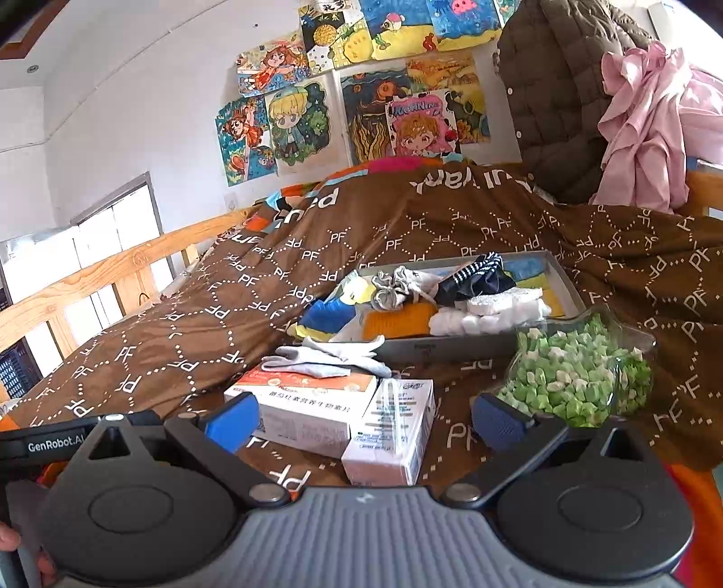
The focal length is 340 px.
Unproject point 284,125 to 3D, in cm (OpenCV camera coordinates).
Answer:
(-33.1, -76.5, 118.0)

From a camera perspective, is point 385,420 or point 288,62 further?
point 288,62

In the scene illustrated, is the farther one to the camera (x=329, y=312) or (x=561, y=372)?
(x=329, y=312)

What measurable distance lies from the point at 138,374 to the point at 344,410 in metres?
0.263

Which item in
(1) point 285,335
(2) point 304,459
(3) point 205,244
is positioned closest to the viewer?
(2) point 304,459

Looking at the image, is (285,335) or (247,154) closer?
(285,335)

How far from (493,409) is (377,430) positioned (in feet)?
0.564

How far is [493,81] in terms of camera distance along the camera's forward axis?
0.970 m

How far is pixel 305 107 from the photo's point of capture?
113.8cm

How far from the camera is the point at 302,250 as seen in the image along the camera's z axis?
699 mm

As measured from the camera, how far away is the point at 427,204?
70.9 cm

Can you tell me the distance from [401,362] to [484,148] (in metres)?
1.064

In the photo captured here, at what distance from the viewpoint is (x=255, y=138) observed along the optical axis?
122.0 centimetres

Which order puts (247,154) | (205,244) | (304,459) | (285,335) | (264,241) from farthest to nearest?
1. (247,154)
2. (205,244)
3. (264,241)
4. (285,335)
5. (304,459)

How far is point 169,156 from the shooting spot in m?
1.306

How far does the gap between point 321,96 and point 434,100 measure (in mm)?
439

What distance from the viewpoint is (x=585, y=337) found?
0.260 metres

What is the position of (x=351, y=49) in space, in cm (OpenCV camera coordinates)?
(-5.7, -102.5, 100.4)

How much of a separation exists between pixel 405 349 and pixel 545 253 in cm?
32.2

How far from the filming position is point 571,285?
37.7 cm

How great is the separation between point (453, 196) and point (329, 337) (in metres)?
0.454

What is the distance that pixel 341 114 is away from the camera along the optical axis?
1.130m

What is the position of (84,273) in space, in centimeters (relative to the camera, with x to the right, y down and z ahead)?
(-55.4, -7.9, 48.4)
